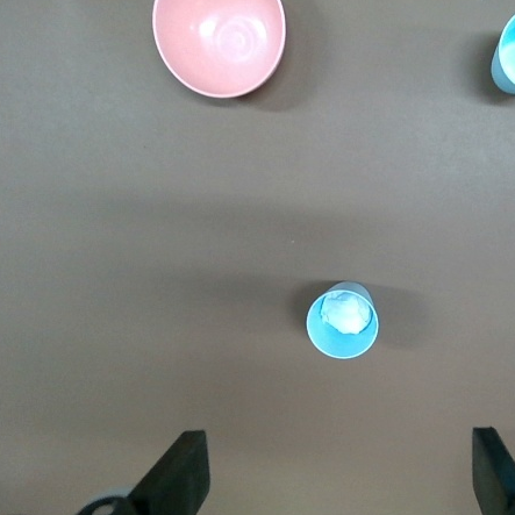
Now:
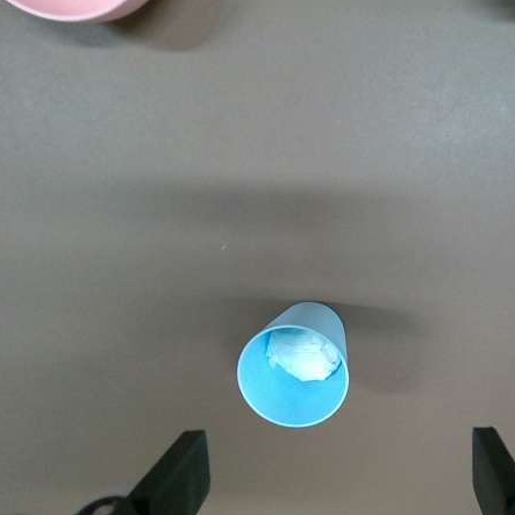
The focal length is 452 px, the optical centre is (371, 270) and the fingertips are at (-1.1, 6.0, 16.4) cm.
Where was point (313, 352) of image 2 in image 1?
[353, 313]
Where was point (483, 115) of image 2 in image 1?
[471, 162]
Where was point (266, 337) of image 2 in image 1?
[321, 303]
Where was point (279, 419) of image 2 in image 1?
[330, 353]
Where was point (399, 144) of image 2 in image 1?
[415, 179]
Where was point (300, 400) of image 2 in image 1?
[342, 344]
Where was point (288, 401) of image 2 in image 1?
[335, 344]
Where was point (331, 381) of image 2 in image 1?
[363, 334]
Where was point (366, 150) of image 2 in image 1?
[393, 181]
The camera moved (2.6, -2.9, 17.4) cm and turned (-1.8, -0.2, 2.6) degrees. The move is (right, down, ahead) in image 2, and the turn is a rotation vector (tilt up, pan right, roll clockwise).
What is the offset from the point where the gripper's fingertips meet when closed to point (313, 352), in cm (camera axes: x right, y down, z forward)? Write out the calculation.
Same point in image 1: (353, 313)
Lens distortion: small
With the camera's turn undone = (353, 313) rotated by (1.8, 0.2, -2.6) degrees = (356, 299)
Disparity in y = 299 − 352 = -53 px
Pixels from centre = 299 − 270 = 29 px
Depth = (focal length × move down − pixels from centre × move ahead) ÷ disparity = (452 × (-2.9) − 29 × 17.4) ÷ (-53) = (-1310.8 − 504.6) ÷ (-53) = -1815.4 ÷ (-53) = 34.3 cm
Right of the camera = (x − centre x) × depth ÷ focal length = (313 − 371) × 34.3 ÷ 452 = -4.4 cm
Down from the camera = (y − centre y) × depth ÷ focal length = (352 − 270) × 34.3 ÷ 452 = 6.2 cm
Offset = (right, down, depth) − fingertips = (-4.4, 6.2, 34.3) − (-1.1, 6.0, 16.4) = (-3.3, 0.2, 17.9) cm
Would the fingertips close on that exact spot? no
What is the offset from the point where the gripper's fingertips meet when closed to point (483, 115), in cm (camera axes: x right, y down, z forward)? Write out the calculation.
Same point in image 1: (471, 162)
Lens distortion: small
With the camera's turn undone = (471, 162) rotated by (1.8, 0.2, -2.6) degrees = (468, 142)
Disparity in y = 142 − 115 = 27 px
Pixels from centre = 142 − 270 = -128 px
Depth = (focal length × move down − pixels from centre × move ahead) ÷ disparity = (452 × (-2.9) − (-128) × 17.4) ÷ 27 = (-1310.8 − (-2227.2)) ÷ 27 = 916.4 ÷ 27 = 33.9 cm
Right of the camera = (x − centre x) × depth ÷ focal length = (483 − 371) × 33.9 ÷ 452 = 8.4 cm
Down from the camera = (y − centre y) × depth ÷ focal length = (115 − 270) × 33.9 ÷ 452 = -11.6 cm
Offset = (right, down, depth) − fingertips = (8.4, -11.6, 33.9) − (-1.1, 6.0, 16.4) = (9.5, -17.6, 17.5) cm
Would the fingertips close on that exact spot? no
